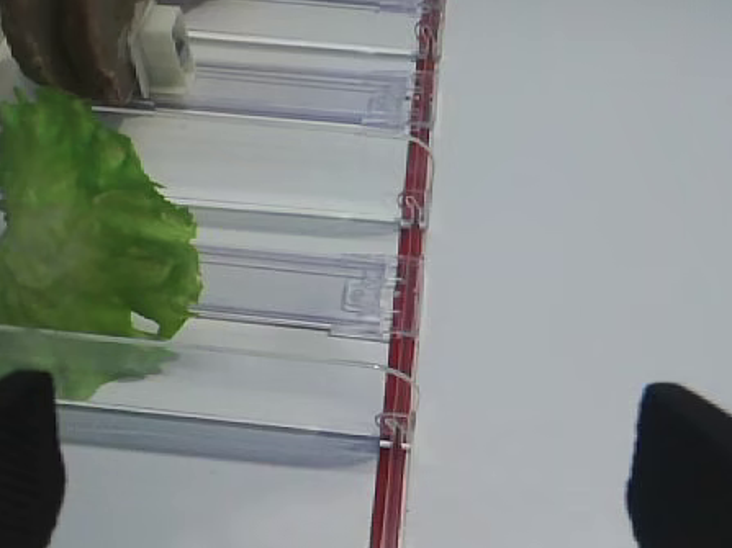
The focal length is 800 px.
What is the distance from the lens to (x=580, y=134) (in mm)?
396

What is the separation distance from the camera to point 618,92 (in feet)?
1.356

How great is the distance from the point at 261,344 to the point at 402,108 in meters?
0.150

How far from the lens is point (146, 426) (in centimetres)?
30.2

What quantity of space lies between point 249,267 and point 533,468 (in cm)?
14.2

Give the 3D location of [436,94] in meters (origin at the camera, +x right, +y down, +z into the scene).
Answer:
(0.036, -0.093, 0.410)

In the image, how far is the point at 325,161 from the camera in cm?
38.1

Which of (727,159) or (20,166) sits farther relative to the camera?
(727,159)

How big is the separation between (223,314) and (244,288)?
0.050 feet

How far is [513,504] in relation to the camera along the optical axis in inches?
11.37

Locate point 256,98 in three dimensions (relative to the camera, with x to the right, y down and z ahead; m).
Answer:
(-0.056, -0.089, 0.404)

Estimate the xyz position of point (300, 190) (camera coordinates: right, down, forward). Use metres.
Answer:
(-0.031, -0.039, 0.370)

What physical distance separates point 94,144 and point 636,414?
0.221 metres

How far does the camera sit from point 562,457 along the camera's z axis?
0.300 metres

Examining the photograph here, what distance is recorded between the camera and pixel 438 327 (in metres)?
0.330

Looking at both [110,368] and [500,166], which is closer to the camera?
[110,368]

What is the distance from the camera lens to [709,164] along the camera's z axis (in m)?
0.386

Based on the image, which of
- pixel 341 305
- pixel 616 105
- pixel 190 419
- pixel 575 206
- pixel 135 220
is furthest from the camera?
pixel 616 105

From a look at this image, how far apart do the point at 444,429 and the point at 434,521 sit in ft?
0.114

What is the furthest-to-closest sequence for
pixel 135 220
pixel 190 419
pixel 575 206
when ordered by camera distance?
pixel 575 206
pixel 190 419
pixel 135 220

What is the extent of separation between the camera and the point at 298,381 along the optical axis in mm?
314

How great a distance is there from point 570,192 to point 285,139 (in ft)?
0.454

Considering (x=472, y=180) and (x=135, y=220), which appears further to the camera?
(x=472, y=180)
